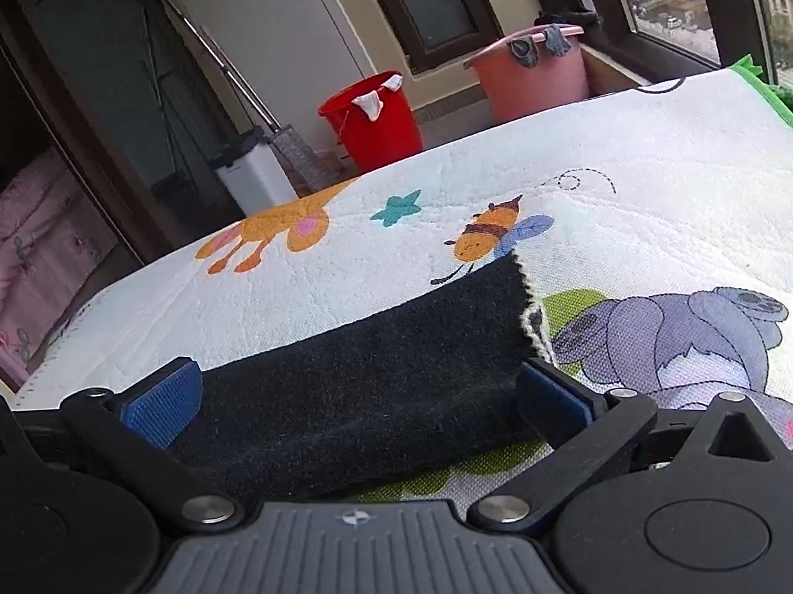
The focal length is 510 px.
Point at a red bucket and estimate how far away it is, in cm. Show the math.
Location: (393, 138)
Edges: (337, 136), (410, 108)
Apparent span = √((410 - 337)² + (136 - 108)²) = 78 px
True span ≈ 28.8 cm
Distance = focal length · true span / apparent span = 510 · 28.8 / 78 = 188.3 cm
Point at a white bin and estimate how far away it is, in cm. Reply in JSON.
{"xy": [251, 172], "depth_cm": 173.7}
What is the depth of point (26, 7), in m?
1.20
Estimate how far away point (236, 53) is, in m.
2.07
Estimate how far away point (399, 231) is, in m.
0.37
